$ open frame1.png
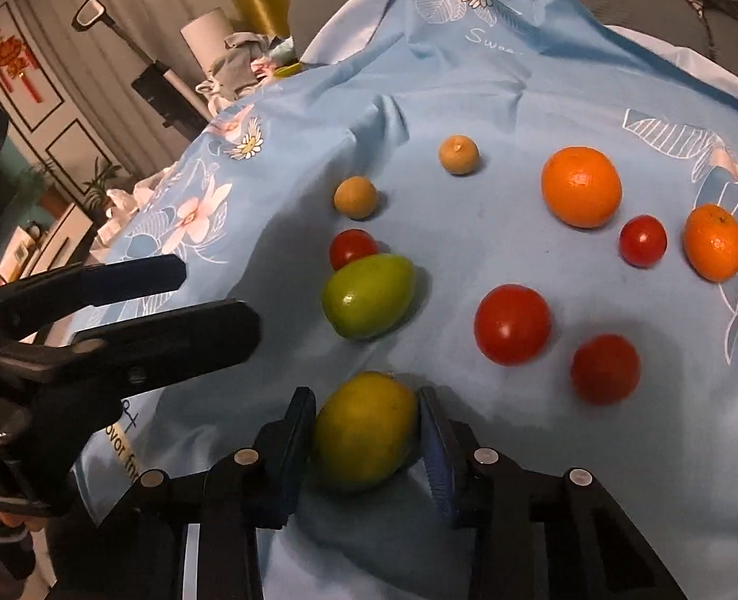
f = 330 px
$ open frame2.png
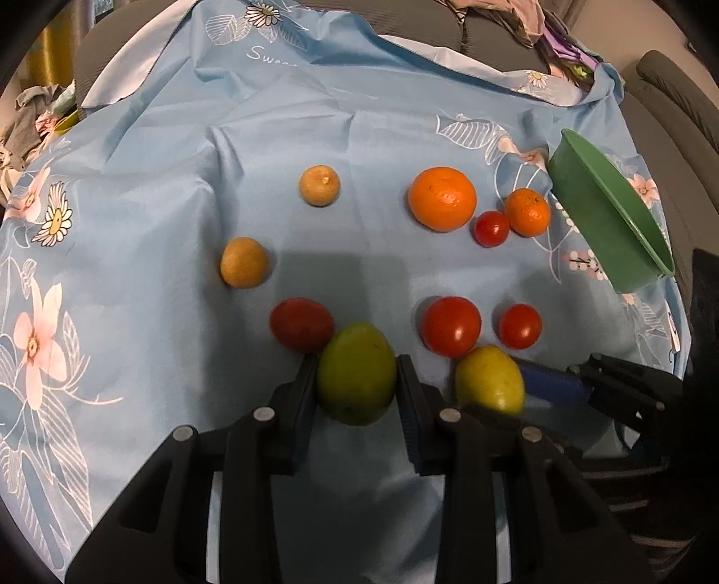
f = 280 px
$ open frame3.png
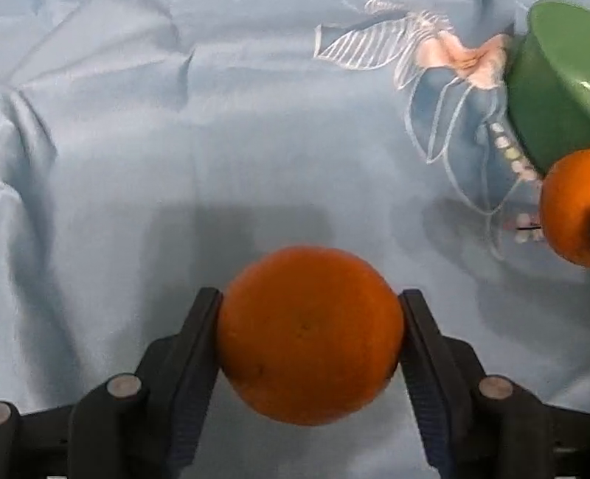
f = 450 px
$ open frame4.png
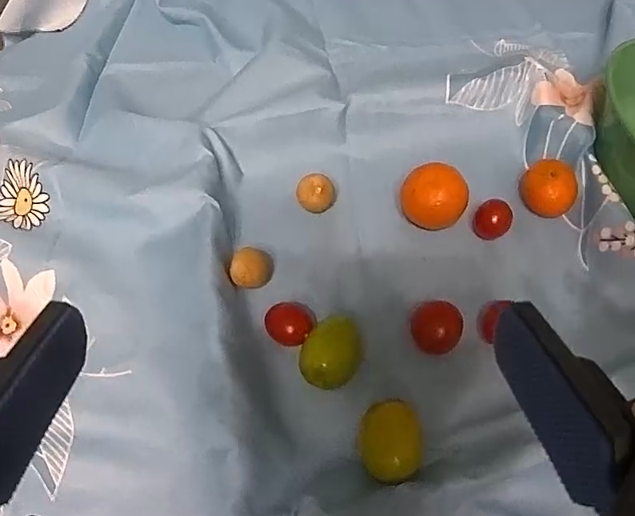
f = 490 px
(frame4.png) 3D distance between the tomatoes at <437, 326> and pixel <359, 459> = 8.6 centimetres
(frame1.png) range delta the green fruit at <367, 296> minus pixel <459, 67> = -11.6 centimetres
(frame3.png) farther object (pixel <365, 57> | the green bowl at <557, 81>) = pixel <365, 57>
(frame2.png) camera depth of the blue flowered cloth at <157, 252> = 12.1 centimetres
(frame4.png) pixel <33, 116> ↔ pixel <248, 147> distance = 21.2 centimetres
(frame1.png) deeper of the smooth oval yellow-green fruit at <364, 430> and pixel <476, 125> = pixel <476, 125>
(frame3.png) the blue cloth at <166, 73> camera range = 24.2 centimetres
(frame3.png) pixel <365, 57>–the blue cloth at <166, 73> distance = 13.5 centimetres
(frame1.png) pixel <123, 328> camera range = 6.0 centimetres
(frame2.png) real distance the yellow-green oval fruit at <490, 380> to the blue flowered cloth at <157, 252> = 18.1 centimetres
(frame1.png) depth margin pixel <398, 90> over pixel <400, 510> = 19.8 centimetres
